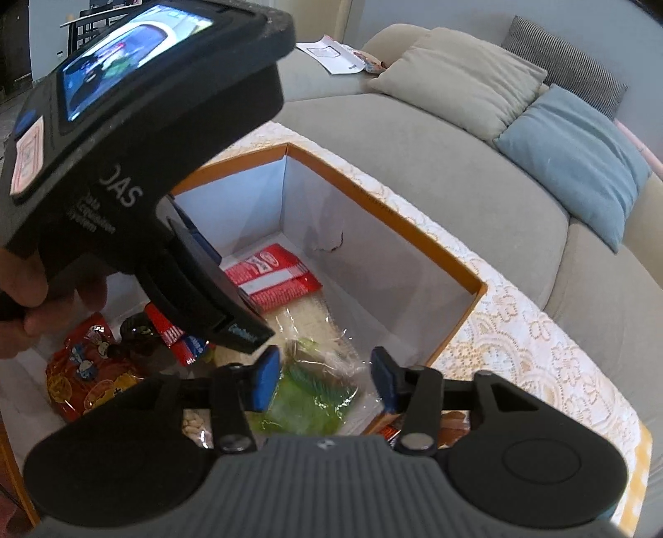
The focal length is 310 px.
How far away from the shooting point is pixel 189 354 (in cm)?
17.5

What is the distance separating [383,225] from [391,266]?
34 millimetres

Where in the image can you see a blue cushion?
(580, 162)

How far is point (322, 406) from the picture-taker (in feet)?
0.653

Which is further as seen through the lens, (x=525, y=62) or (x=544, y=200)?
(x=525, y=62)

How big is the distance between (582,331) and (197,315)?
1.749 ft

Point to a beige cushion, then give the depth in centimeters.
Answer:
(460,74), 70.4 centimeters

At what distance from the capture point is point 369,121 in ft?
2.107

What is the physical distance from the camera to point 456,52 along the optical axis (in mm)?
716

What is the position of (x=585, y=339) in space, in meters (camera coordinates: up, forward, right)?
(-0.096, 0.357, 0.412)

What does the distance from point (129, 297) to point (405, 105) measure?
0.836 m

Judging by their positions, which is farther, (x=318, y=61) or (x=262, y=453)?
(x=318, y=61)

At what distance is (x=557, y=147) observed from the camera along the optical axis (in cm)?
58.3

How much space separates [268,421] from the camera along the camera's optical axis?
181mm

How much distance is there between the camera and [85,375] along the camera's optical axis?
6.99 inches

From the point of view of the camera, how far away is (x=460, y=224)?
0.458 meters

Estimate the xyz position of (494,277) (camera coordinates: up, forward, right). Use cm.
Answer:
(0.3, 38.1, 23.1)

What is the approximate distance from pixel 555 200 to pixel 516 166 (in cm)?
13.2

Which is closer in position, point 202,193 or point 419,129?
point 202,193
